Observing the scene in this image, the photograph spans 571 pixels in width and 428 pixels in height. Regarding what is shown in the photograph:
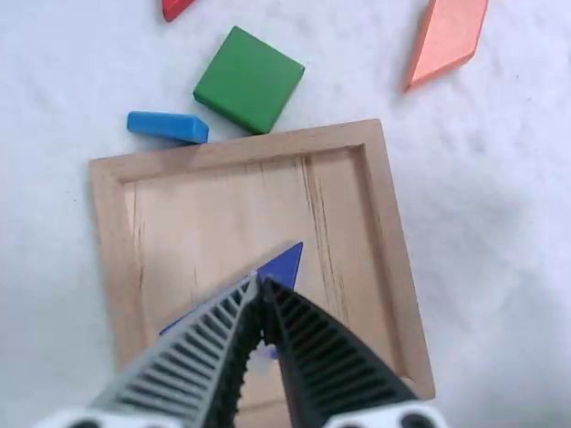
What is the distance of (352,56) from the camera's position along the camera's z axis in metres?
0.189

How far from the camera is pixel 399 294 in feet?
0.575

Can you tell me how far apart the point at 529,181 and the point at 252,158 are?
12.6 centimetres

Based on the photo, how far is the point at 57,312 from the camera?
6.56 inches

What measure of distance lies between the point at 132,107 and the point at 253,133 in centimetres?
5.3

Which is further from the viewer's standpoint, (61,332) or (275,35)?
(275,35)

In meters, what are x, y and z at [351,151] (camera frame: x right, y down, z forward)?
(0.029, -0.028, 0.182)

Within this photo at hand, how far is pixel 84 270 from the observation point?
6.67 inches

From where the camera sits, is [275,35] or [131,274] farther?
[275,35]

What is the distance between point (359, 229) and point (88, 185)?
0.381ft

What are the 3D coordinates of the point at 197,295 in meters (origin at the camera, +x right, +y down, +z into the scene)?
(-0.036, 0.034, 0.170)

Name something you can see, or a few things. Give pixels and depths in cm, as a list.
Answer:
- blue triangle [283,263]: 17.2 cm
- square wooden tray [108,243]: 16.4 cm
- green square [248,80]: 17.5 cm

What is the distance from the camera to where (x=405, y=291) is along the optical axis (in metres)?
0.176

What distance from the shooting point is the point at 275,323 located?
0.369 feet

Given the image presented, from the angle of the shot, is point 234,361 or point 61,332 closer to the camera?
point 234,361

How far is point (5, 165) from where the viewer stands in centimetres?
17.2

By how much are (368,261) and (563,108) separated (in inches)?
4.68

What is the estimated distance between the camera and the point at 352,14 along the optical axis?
0.191m
